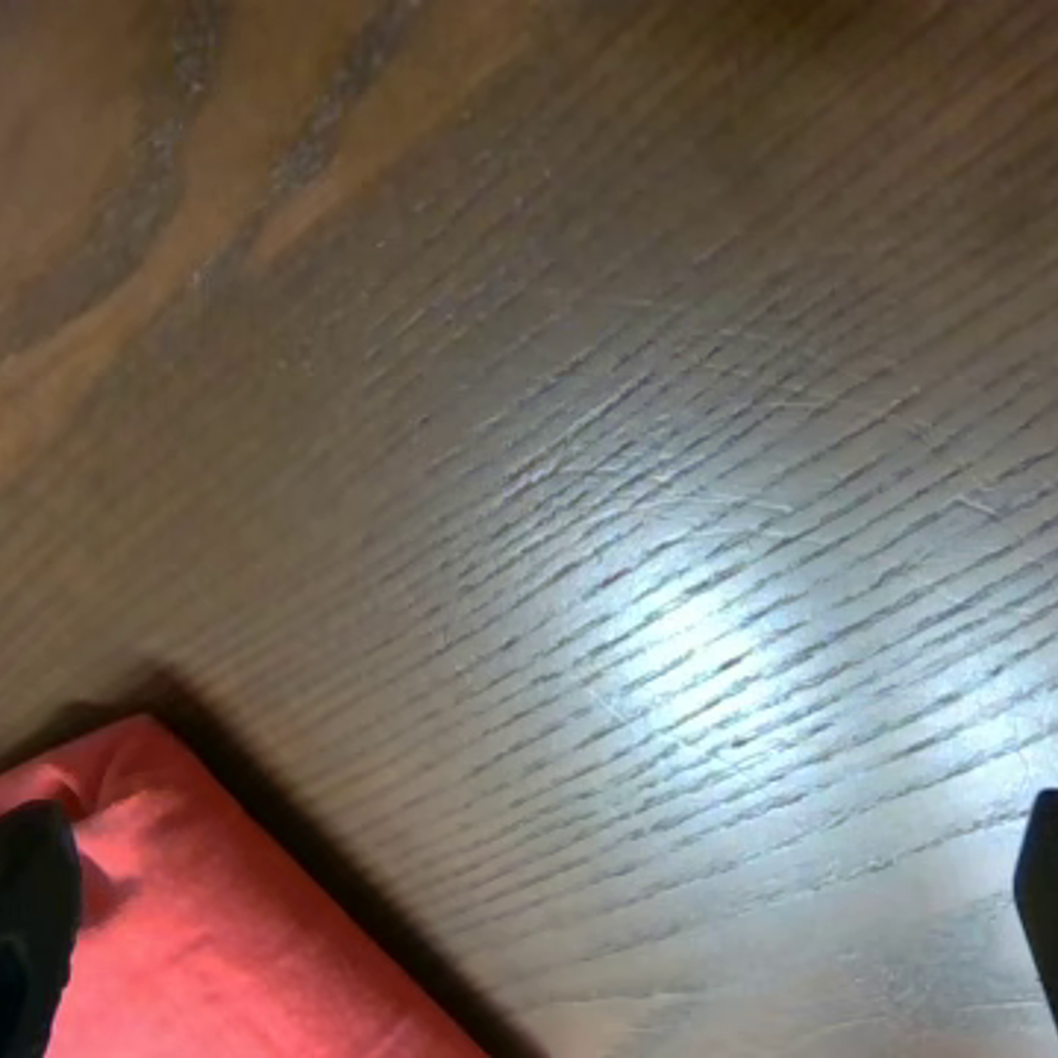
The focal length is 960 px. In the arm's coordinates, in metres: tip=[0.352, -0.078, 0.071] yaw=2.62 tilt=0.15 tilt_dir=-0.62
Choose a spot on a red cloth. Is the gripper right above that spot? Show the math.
Red cloth: at (227, 968)
Where the gripper would land: (614, 538)
Gap right in the image: about -0.078 m
Gap up in the image: about -0.100 m
Image right, in the arm's axes = (cos(yaw), sin(yaw)) = (cos(2.62), sin(2.62)) = (-0.867, 0.498)
Image up, in the arm's axes = (-sin(yaw), cos(yaw)) = (-0.498, -0.867)
Move = gap right * image right + gap up * image up = -0.078 * (-0.867, 0.498) + (-0.100) * (-0.498, -0.867) = (0.117, 0.048) m
New position = tip + move = (0.352, -0.078) + (0.117, 0.048) = (0.469, -0.030) m
Length of the move = sqrt(0.117^2 + 0.048^2) = 0.126 m
Lined up (within 0.02 m)? 0.126 >= 0.02, so no
